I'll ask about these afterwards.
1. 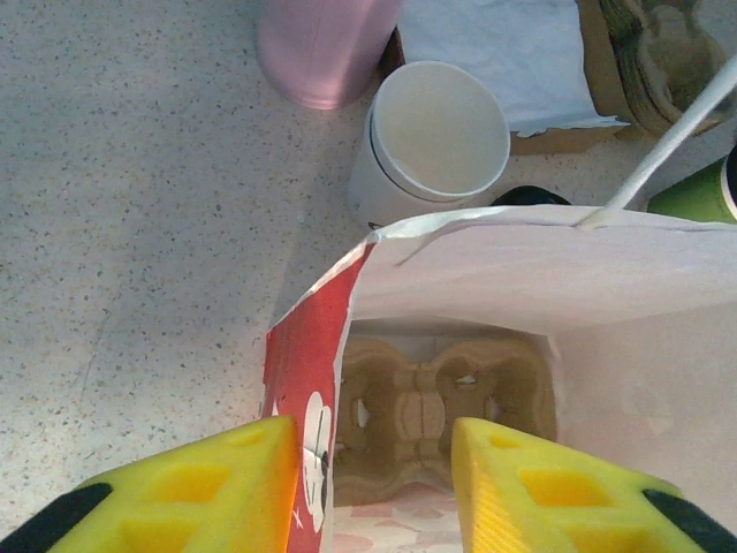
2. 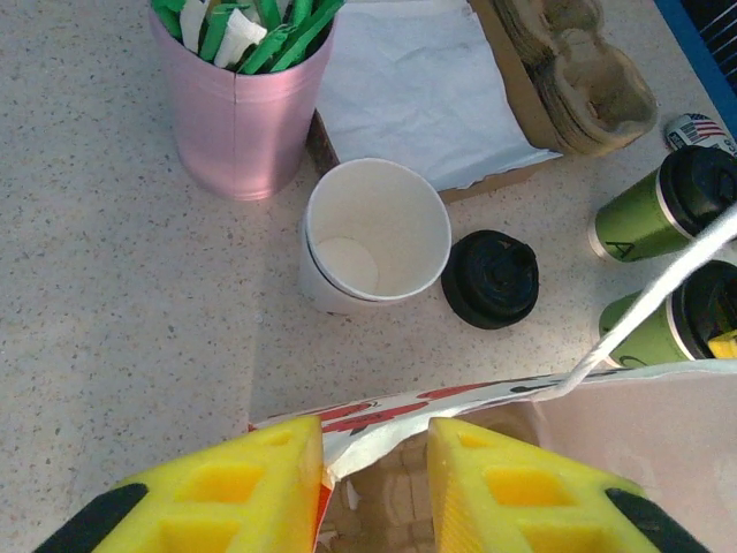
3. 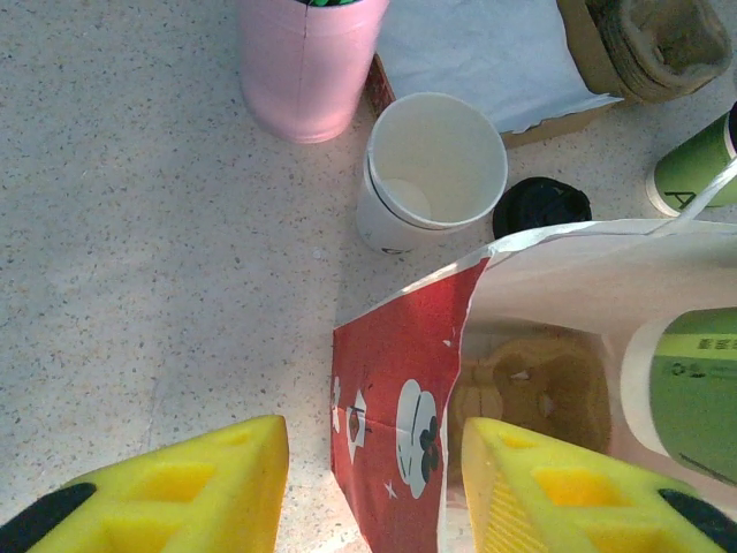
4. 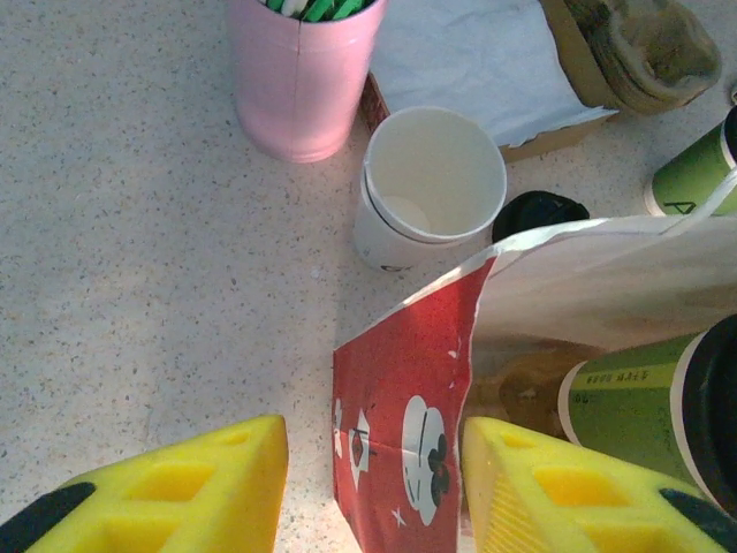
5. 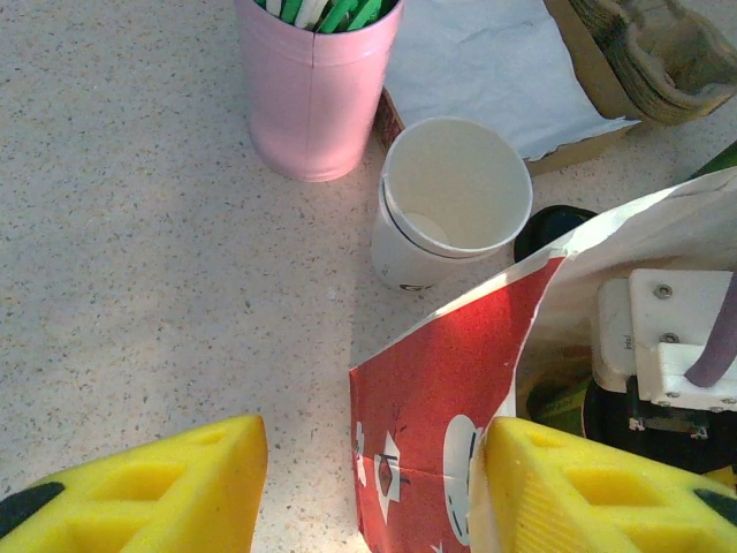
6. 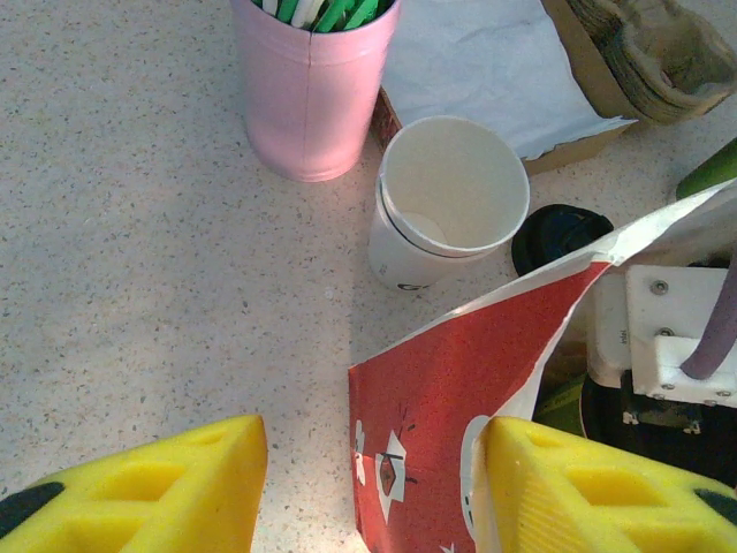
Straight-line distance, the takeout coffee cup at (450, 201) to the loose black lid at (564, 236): 11.5 cm.
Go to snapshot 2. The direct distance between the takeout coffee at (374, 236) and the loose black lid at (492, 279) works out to 11.5 cm.
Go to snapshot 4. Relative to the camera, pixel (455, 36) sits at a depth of 42.1 cm.
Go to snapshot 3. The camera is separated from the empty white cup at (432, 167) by 33.6 cm.
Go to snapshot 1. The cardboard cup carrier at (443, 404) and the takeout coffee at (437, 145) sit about 18.4 cm from each other.
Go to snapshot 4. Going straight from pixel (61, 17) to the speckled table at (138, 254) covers 22.5 cm.
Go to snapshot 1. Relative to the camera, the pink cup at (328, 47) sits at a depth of 31.3 cm.
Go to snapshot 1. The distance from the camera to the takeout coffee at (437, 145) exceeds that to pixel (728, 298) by 6.0 cm.
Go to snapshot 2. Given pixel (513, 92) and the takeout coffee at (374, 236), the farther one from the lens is pixel (513, 92).
